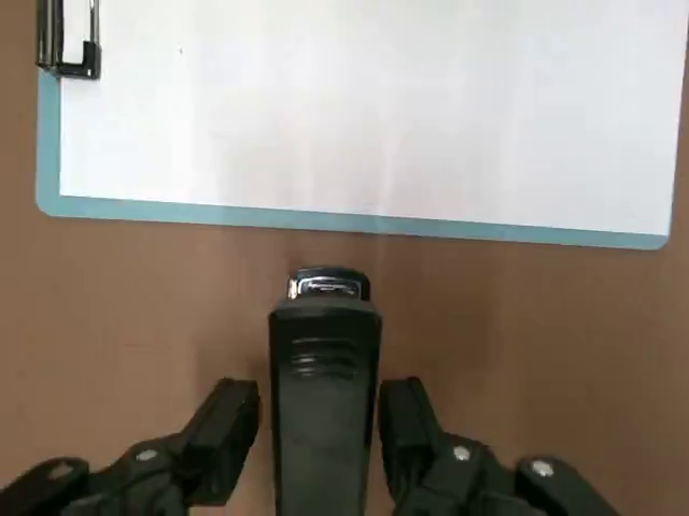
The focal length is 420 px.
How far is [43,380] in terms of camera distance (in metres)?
0.20

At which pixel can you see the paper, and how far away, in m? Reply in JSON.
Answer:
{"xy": [366, 106], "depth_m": 0.198}

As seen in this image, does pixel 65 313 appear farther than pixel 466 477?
Yes

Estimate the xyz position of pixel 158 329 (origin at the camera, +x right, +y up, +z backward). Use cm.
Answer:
(-9.1, -3.2, -20.1)

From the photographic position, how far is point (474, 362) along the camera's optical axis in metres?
0.21

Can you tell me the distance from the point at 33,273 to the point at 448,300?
0.20 meters

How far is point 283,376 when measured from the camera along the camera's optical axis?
0.13 m

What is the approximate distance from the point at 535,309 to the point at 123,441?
215 millimetres

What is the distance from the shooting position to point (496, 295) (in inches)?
8.17

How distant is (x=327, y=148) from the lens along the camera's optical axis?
0.20 metres

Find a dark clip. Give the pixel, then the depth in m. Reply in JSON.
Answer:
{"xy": [67, 44], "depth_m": 0.188}

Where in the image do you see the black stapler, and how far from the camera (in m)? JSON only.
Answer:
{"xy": [323, 364], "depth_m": 0.125}

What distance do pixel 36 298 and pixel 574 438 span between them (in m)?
0.28

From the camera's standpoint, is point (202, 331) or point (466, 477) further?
point (202, 331)

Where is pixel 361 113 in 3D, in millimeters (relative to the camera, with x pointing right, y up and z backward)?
(6, 71, -198)

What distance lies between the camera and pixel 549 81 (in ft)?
0.66

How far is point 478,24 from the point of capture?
199 mm

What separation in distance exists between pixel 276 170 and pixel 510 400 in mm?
164

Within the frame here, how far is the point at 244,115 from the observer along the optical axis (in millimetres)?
196
